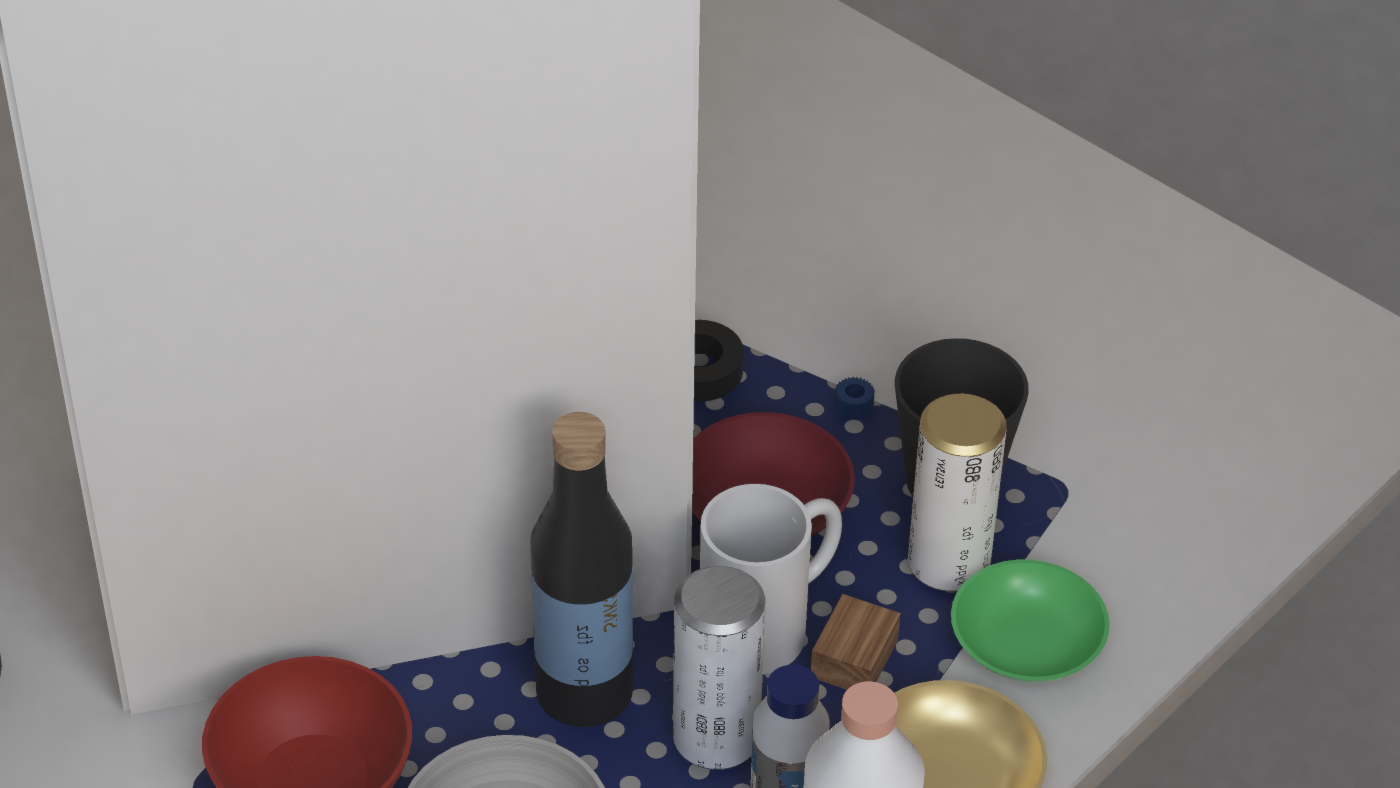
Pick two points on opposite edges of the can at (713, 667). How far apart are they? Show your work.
Real size: about 5.2 cm
Edges: (674, 667), (762, 668)
Apparent size = sqrt((762 - 674)^2 + (668 - 667)^2) = 88 px
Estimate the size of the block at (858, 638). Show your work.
Real size: about 5.7 cm
Edges: (835, 684), (875, 605)
Apparent size = sqrt((875 - 835)^2 + (684 - 605)^2) = 89 px
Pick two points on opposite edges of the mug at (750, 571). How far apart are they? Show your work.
Real size: about 7.2 cm
Edges: (700, 554), (807, 590)
Apparent size = sqrt((807 - 700)^2 + (590 - 554)^2) = 113 px
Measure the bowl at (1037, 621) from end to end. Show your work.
Real size: about 9.7 cm
Edges: (952, 621), (1108, 621)
Apparent size = 1108 - 952 = 156 px
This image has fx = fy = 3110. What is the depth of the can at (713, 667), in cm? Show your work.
Distance from the camera = focal length * real size / apparent size = 3110 * 5.2 / 88 = 183.8 cm
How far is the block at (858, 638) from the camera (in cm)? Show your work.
Distance from the camera = focal length * real size / apparent size = 3110 * 5.7 / 89 = 199.2 cm
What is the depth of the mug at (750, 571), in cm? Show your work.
Distance from the camera = focal length * real size / apparent size = 3110 * 7.2 / 113 = 198.2 cm
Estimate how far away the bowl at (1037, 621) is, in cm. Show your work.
Distance from the camera = focal length * real size / apparent size = 3110 * 9.7 / 156 = 193.4 cm
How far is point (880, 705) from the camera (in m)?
1.677
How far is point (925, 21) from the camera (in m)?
3.819
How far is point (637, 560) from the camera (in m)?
1.931
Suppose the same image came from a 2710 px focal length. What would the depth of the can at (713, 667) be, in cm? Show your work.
Distance from the camera = focal length * real size / apparent size = 2710 * 5.2 / 88 = 160.1 cm
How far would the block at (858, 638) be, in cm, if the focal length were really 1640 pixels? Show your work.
Distance from the camera = focal length * real size / apparent size = 1640 * 5.7 / 89 = 105.0 cm
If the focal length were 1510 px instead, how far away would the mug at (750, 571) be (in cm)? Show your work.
Distance from the camera = focal length * real size / apparent size = 1510 * 7.2 / 113 = 96.2 cm
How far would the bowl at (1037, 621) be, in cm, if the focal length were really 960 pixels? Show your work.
Distance from the camera = focal length * real size / apparent size = 960 * 9.7 / 156 = 59.7 cm
